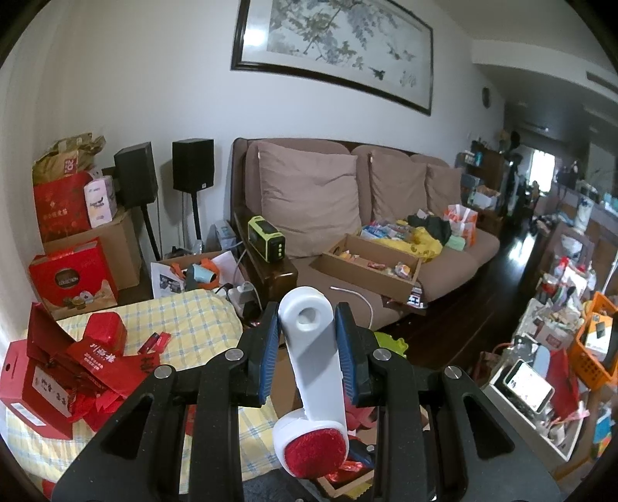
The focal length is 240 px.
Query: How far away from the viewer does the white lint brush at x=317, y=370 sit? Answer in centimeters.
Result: 11.5 centimeters.
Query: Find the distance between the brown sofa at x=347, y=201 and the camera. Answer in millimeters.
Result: 1172 millimeters.
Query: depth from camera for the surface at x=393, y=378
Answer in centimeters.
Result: 6.3 centimeters.
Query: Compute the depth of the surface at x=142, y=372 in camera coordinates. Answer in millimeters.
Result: 267 millimeters.
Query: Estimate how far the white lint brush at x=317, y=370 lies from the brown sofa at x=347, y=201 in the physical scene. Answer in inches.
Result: 44.0 inches.
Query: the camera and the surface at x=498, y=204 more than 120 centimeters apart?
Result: Yes.
